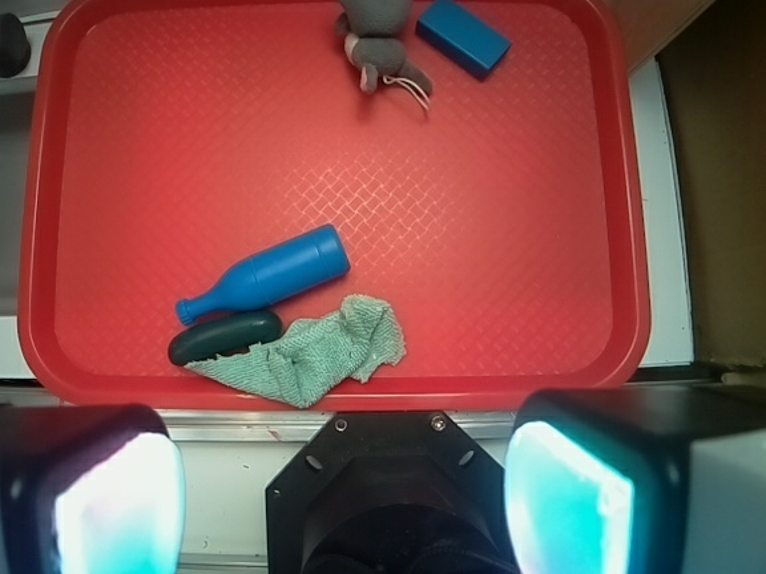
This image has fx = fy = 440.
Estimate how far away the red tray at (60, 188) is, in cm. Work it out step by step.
Physical span ≈ 42.0 cm
Opposite edges: (27, 188), (638, 188)
Span in pixels = 638 - 27 = 611 px
Distance from the camera = focal length * physical span / span in pixels = 440 * 42.0 / 611 = 30.2 cm
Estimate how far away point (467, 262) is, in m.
0.295
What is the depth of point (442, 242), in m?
0.296
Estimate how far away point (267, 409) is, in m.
0.277
